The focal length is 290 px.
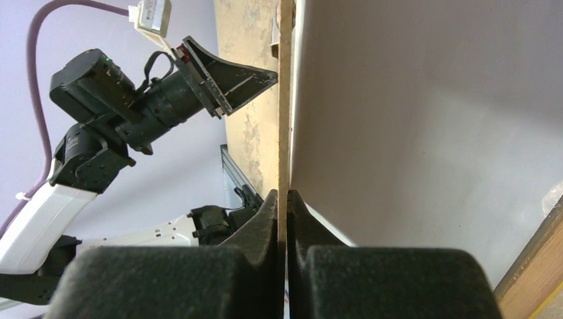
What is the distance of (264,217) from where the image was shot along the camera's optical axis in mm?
101

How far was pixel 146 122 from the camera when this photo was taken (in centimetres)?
35.0

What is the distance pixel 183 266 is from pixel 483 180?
0.682ft

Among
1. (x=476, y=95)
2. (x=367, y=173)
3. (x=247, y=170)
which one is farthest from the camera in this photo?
(x=247, y=170)

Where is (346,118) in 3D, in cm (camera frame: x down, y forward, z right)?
(-4.8, 30.1, 6.2)

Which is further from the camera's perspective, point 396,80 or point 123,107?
point 123,107

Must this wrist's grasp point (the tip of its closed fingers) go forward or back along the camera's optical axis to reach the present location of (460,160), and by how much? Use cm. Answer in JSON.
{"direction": "forward", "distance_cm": 4.9}

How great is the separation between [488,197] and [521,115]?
5.6 centimetres

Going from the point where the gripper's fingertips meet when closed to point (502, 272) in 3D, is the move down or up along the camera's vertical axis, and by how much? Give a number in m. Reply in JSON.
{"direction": "down", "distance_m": 0.056}

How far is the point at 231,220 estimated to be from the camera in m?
0.602

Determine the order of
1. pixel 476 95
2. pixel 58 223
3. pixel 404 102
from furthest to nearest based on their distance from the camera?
pixel 58 223 → pixel 404 102 → pixel 476 95

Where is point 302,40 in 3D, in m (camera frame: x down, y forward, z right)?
(-0.148, 0.344, 0.019)

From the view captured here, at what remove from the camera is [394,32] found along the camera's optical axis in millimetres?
226

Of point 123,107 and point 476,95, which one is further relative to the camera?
point 123,107

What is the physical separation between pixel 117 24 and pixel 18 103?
26.4cm

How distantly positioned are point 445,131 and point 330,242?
0.166 m

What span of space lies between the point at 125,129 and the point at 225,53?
0.363 meters

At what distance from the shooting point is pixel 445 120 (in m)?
0.203

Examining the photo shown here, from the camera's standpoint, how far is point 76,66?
0.999 ft

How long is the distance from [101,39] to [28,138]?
0.275m

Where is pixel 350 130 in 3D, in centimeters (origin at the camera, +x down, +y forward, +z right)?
(-3.5, 30.0, 6.6)

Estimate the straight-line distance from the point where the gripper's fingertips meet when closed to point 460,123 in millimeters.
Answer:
133

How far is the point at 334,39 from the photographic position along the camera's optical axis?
293mm

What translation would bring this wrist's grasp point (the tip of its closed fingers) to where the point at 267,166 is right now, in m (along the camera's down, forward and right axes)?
(-0.011, 0.405, -0.035)

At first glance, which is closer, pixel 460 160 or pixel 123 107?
pixel 460 160

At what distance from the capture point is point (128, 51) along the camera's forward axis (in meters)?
0.641

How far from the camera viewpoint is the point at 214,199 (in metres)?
0.932
